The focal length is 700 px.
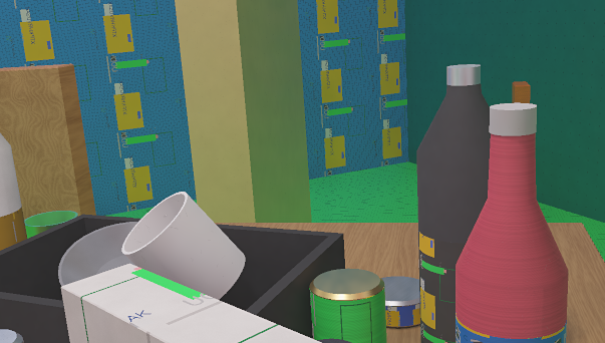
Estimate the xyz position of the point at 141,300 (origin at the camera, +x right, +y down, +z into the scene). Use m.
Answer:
(-0.104, 0.083, 0.447)

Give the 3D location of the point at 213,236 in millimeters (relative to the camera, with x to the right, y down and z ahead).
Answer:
(-87, 63, 677)

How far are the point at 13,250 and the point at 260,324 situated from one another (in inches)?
20.74

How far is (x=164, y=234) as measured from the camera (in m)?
0.644

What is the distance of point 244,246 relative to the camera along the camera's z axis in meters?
0.843

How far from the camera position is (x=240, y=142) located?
171.6 cm

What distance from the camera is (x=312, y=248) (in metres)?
0.806

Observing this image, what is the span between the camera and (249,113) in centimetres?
172.4

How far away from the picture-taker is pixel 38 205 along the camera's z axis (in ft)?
6.635

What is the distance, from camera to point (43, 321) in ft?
2.155

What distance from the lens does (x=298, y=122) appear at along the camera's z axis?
2.286 metres

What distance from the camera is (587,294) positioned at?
0.882 m

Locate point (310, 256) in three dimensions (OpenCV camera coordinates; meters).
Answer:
(0.008, 0.089, 0.734)
